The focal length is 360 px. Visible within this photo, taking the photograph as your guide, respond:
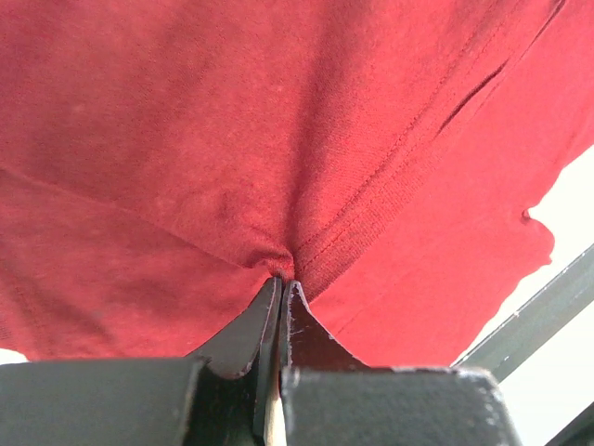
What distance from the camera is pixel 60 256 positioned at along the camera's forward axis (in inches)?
5.36

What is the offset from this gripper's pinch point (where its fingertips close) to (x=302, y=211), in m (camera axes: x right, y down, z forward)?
(0.008, -0.031, 0.016)

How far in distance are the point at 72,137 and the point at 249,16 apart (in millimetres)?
72

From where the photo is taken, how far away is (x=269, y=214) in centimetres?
16.2

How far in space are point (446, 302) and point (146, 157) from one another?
23.2 cm

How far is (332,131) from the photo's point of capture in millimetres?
151

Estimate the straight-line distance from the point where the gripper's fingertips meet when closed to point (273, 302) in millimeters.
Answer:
35

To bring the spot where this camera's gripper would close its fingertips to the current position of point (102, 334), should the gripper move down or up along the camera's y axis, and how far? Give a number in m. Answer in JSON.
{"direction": "down", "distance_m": 0.023}

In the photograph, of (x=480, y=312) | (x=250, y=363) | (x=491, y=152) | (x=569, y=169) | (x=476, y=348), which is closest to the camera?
(x=250, y=363)

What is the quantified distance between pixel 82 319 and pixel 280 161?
0.348 feet

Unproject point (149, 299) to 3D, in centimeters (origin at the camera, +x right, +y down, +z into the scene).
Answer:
(-6.8, 3.3, 16.1)

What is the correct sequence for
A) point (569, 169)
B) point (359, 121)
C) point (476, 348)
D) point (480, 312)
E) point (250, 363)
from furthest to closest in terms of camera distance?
point (476, 348) → point (480, 312) → point (569, 169) → point (359, 121) → point (250, 363)

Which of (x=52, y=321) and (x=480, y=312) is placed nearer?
(x=52, y=321)

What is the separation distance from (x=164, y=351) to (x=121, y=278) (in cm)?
4.8

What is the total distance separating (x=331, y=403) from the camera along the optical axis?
1.23 inches

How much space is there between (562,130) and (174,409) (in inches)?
11.11

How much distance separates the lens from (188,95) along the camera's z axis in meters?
0.129

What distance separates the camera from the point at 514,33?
0.162 meters

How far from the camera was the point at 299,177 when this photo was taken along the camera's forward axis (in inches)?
6.29

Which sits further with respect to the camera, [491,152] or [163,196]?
[491,152]

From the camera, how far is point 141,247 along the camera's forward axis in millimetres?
148

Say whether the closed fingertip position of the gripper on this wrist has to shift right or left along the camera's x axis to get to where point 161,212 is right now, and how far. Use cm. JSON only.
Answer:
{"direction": "left", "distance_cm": 4.8}

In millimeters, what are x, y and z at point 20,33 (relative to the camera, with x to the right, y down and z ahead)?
(-79, -53, 100)

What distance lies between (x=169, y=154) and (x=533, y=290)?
1.195 feet

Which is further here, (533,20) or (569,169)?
(569,169)

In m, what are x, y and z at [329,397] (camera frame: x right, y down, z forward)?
(0.002, 0.015, 0.032)

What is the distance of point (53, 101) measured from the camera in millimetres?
112
